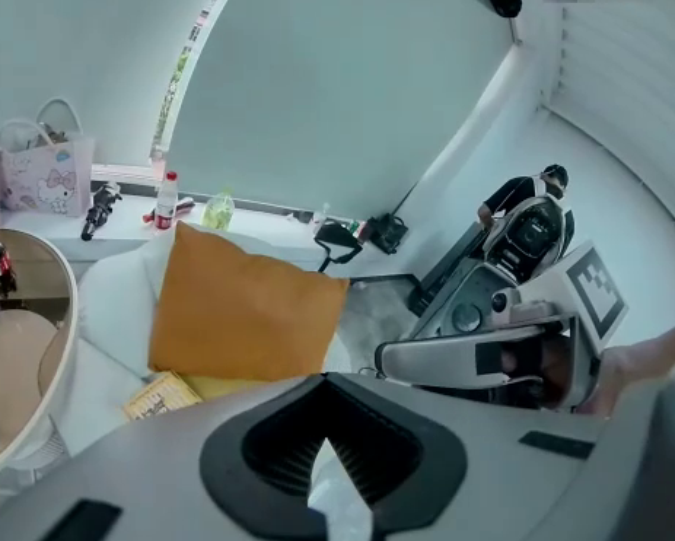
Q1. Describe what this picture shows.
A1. A fisheye wrist-camera view of a white room with a covered window, a ledge holding a bag and a bottle, cushions on a white seat, a round mirror on the left, and a person with a second gripper device on the right.

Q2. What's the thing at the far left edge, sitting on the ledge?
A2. It's a light pink Hello Kitty bag with handles.

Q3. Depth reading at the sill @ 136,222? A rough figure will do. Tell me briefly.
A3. The range from the camera to the sill @ 136,222 is 0.57 meters.

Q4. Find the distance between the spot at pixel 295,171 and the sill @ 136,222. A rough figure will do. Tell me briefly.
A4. Going straight from the spot at pixel 295,171 to the sill @ 136,222 covers 0.69 meters.

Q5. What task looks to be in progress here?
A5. Unclear, maybe tidying the seating area with hand-held grippers

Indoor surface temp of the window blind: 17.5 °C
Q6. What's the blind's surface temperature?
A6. The blind's surface is at 17.5 °C.

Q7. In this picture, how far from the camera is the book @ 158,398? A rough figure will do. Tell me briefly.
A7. The camera sees the book @ 158,398 at a depth of 0.37 meters.

